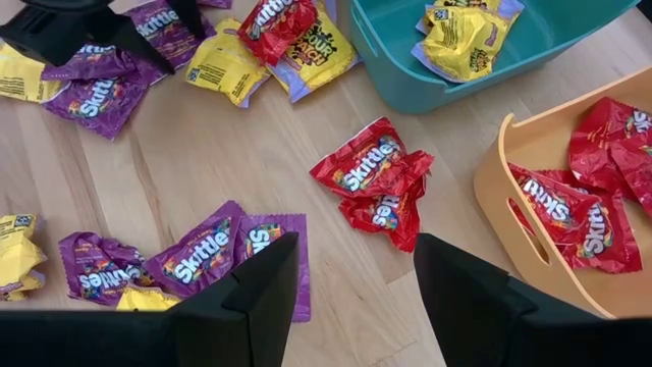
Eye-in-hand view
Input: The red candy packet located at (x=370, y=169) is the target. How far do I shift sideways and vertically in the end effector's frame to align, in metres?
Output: right by 0.025 and down by 0.024
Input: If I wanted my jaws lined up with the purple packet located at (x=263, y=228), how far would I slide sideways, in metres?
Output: left by 0.060
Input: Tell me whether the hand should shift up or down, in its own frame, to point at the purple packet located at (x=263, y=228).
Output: down
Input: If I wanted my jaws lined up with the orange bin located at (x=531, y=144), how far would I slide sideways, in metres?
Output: right by 0.166
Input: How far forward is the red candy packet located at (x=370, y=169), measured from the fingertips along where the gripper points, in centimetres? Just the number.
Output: 15.3
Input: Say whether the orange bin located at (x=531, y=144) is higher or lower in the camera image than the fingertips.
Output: higher
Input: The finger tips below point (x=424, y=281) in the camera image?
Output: no
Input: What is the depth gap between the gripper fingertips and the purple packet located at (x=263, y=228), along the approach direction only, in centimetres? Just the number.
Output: 13.7
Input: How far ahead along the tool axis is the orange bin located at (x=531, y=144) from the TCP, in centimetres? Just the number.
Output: 18.0
